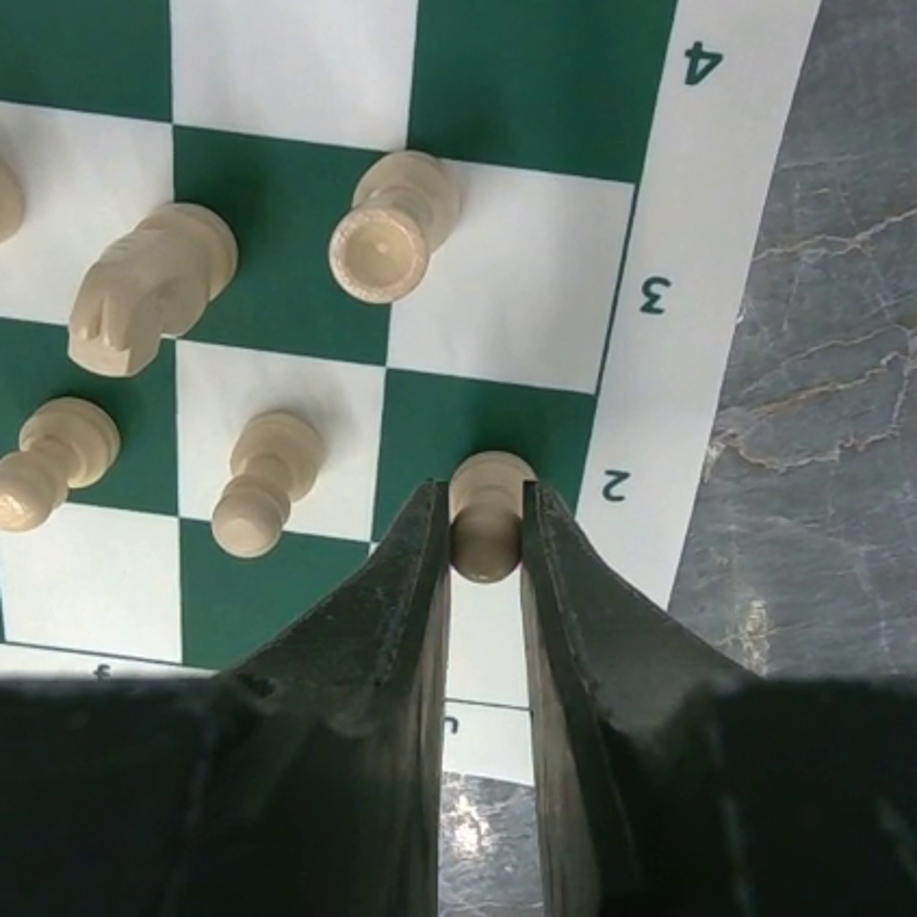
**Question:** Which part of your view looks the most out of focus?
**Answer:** The dark gripper parts at the bottom

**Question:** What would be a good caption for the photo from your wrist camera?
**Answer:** A robot gripper closes around a pale chess piece near the edge of a green and white board.

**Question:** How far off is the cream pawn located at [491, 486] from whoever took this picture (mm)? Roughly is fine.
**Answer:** Roughly 151 millimetres.

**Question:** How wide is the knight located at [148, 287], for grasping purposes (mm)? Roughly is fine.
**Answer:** Roughly 16 millimetres.

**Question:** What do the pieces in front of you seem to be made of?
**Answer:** They seem to be made of pale wood.

